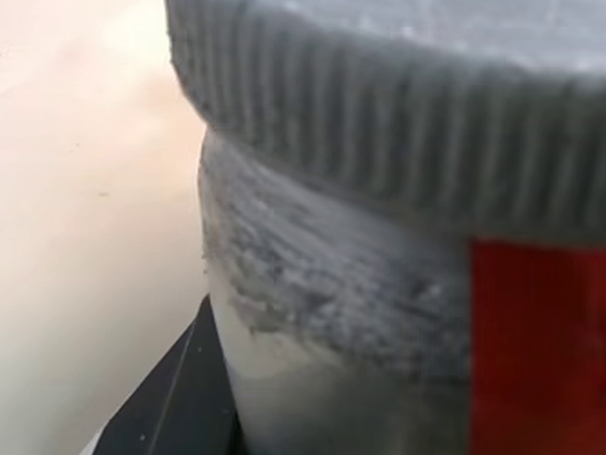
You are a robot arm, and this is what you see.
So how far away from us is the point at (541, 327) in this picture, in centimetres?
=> 5.5 centimetres.
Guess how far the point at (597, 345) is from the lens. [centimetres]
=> 5.5 centimetres.
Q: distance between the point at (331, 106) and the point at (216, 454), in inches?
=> 1.2 inches.
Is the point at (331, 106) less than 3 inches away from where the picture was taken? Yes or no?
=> Yes.
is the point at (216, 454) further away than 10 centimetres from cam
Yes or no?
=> No.
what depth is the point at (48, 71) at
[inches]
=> 16.3 inches.
